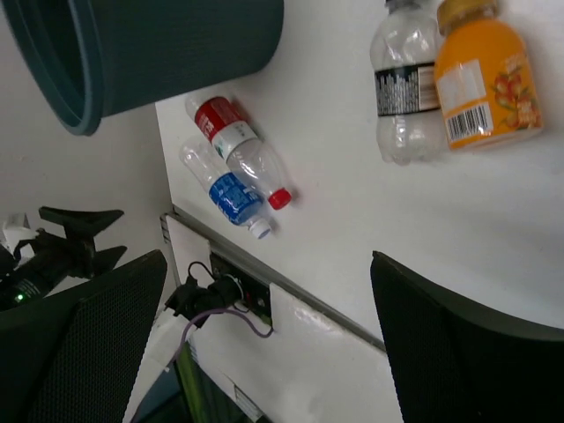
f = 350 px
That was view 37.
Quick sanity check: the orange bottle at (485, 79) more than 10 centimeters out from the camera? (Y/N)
Y
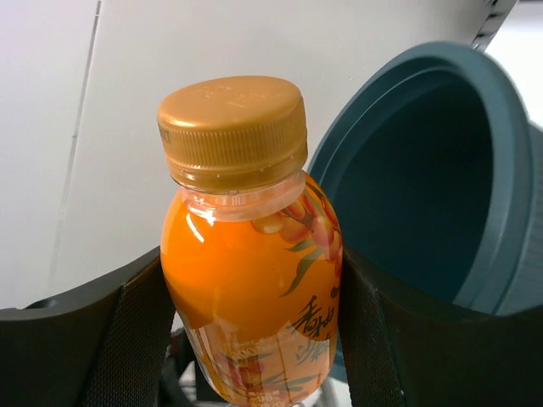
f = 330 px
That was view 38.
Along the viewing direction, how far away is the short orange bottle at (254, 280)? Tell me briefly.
Roughly 9.0 centimeters from the viewpoint.
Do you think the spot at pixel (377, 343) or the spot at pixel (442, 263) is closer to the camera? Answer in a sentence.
The spot at pixel (377, 343) is closer.
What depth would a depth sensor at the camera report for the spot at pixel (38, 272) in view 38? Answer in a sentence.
It's roughly 65.4 centimeters from the lens.
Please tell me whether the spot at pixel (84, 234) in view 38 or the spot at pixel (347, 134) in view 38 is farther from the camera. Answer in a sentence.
The spot at pixel (84, 234) in view 38 is farther.
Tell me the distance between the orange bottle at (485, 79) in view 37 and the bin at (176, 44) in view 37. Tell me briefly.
About 26.8 centimeters.
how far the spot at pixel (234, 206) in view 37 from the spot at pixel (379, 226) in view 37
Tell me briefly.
About 23.3 centimeters.
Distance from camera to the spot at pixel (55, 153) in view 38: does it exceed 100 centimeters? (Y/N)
N
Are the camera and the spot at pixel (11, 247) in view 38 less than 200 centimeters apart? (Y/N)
Y
